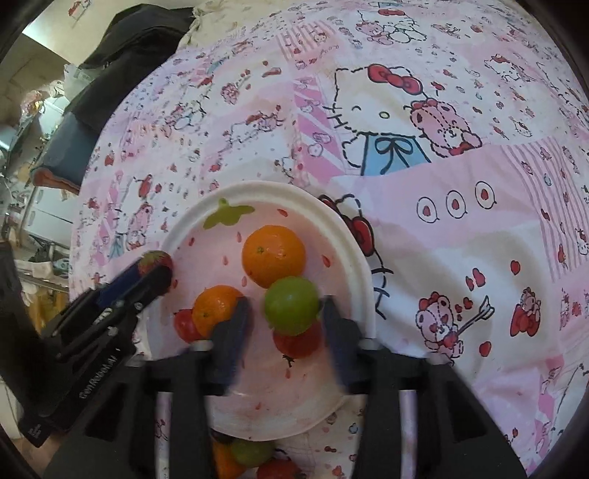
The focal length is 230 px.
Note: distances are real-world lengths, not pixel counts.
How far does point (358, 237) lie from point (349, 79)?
0.16 metres

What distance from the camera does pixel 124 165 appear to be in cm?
29.9

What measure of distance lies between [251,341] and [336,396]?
0.262 feet

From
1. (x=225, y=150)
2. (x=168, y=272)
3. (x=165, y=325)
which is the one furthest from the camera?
(x=225, y=150)

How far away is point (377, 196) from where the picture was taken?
13.2 cm

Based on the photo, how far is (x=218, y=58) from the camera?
32.0 cm

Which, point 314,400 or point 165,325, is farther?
point 165,325

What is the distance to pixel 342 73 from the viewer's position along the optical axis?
17.7 cm

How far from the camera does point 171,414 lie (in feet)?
0.14

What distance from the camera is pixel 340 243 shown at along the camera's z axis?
5.41 inches

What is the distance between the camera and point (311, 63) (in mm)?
204

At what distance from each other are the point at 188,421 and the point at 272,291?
0.268ft

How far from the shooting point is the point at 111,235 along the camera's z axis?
0.26 meters

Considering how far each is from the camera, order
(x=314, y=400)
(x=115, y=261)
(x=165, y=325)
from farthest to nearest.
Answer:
(x=115, y=261) > (x=165, y=325) > (x=314, y=400)

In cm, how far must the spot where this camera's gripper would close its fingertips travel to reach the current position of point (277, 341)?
2.8

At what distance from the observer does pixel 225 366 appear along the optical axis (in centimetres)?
6.8

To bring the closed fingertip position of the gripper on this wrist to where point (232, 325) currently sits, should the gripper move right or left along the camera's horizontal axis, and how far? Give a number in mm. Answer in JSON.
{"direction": "left", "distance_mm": 24}

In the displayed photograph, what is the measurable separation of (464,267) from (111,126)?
0.56 meters

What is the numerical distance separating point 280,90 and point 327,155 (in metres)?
0.13

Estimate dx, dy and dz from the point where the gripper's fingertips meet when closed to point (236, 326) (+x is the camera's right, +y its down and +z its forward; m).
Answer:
(-0.022, -0.002, -0.038)

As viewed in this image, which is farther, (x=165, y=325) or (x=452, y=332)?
(x=165, y=325)

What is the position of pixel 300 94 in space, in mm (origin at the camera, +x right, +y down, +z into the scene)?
(15, -152, 194)

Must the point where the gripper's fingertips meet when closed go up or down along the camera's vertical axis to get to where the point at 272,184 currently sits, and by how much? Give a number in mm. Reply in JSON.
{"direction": "up", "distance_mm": 81}

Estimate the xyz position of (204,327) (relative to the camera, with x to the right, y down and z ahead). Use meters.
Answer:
(-0.057, 0.057, 0.145)

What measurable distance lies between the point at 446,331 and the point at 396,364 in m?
0.07

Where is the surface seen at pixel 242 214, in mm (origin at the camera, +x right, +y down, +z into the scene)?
(-36, -25, 186)

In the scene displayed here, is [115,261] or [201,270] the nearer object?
[201,270]
